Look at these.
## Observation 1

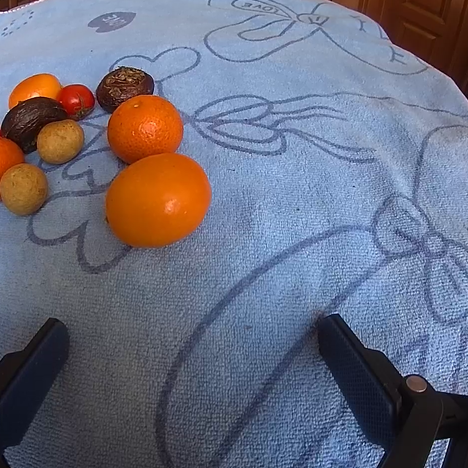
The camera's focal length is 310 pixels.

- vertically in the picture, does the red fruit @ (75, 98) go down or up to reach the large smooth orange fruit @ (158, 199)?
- Down.
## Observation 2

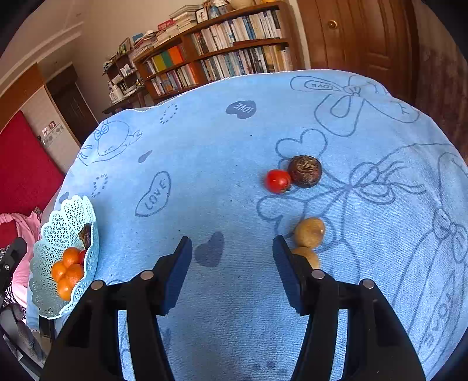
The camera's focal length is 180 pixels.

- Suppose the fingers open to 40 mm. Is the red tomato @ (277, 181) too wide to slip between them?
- No.
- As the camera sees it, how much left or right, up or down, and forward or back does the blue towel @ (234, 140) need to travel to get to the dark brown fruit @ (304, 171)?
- Right: 72 mm, down: 58 mm and back: 93 mm.
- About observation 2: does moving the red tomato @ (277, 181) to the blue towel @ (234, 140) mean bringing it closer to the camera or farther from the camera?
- Farther.
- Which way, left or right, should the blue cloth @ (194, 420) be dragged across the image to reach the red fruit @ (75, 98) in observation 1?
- Left.
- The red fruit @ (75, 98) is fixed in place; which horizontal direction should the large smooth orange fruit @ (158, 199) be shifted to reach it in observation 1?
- Left.
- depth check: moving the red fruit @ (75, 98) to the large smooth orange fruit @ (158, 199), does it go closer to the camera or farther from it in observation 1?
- Closer.
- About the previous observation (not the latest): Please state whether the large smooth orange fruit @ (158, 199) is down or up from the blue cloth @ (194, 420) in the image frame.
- Up.
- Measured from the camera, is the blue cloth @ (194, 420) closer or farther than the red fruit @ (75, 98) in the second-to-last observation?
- Closer.
